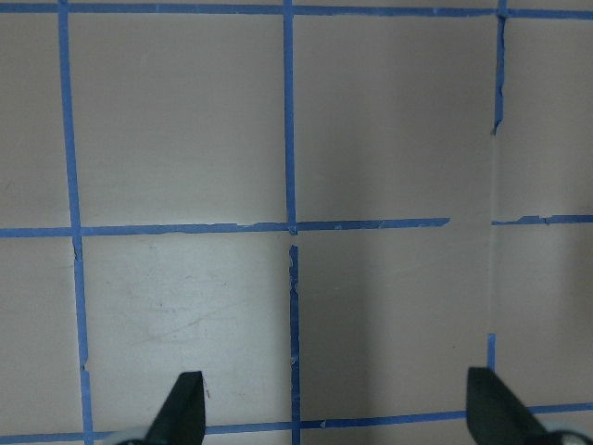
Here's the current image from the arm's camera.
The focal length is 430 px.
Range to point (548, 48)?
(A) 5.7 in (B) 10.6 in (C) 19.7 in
(C)
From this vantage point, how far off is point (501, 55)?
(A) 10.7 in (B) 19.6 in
(B)
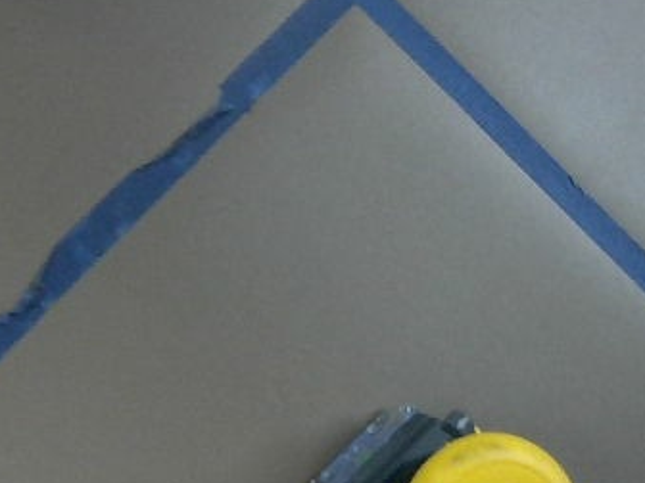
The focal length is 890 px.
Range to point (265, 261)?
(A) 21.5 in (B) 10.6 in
(B)
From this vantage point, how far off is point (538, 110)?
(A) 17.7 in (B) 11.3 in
(B)
